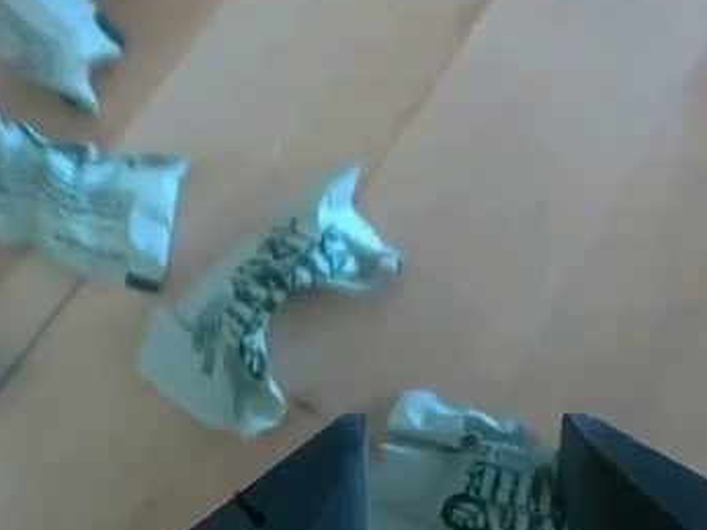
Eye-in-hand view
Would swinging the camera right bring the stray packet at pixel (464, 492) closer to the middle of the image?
yes
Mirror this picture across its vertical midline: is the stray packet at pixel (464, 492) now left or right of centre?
left
